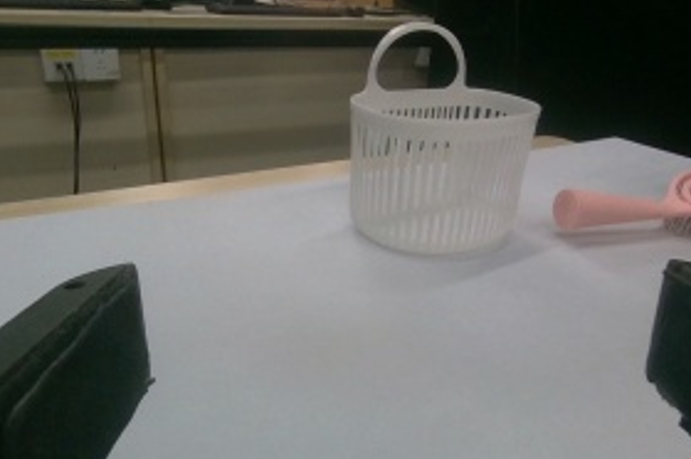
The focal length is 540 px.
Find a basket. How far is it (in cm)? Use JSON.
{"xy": [440, 139], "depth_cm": 31.9}
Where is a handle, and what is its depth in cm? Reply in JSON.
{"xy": [583, 208], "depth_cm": 38.2}
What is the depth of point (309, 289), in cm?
31.7
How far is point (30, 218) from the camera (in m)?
0.378
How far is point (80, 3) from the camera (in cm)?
141.1
